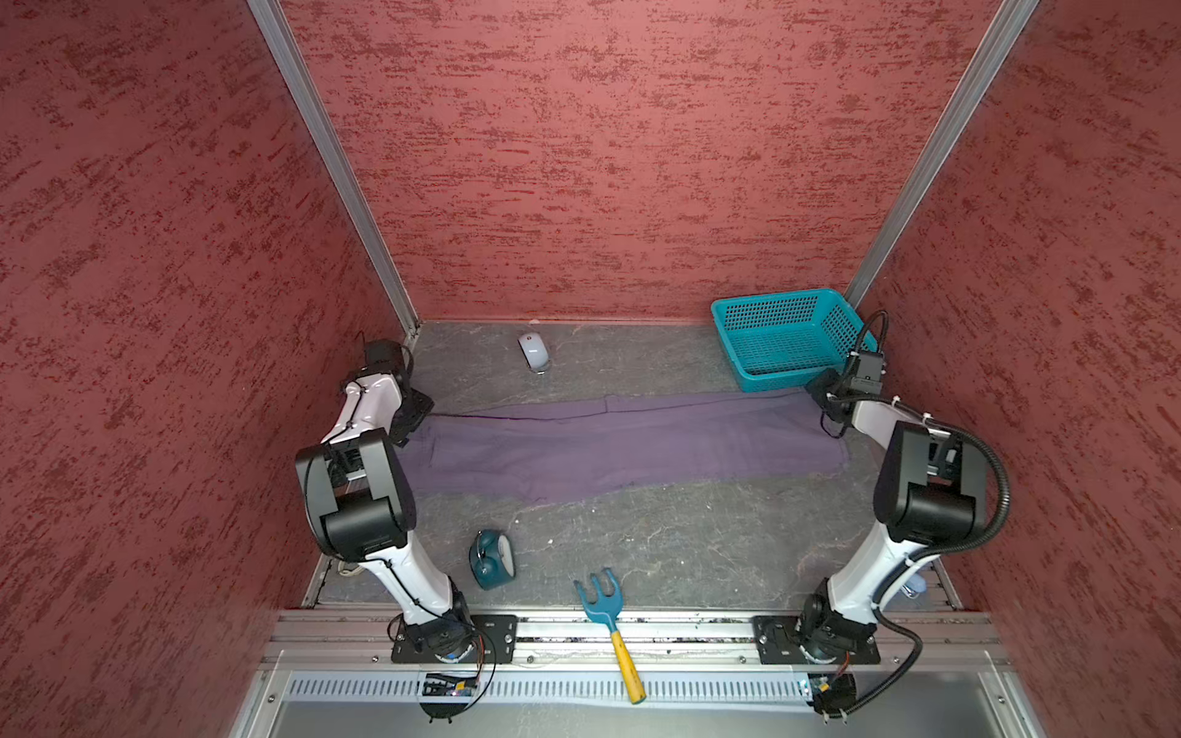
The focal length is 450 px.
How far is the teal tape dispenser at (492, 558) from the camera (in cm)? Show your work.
Edge pixels: (492, 529), (492, 588)
Physical span ≈ 9.9 cm
Apparent span = 588 - 529 = 59 px
Distance from the camera = focal length · physical span / apparent span = 450 · 9.9 / 59 = 75.5 cm
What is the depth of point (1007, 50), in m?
0.75
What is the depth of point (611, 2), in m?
0.71
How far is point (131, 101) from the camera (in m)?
0.53
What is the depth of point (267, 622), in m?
0.75
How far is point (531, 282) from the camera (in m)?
1.17
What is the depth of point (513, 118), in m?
0.85
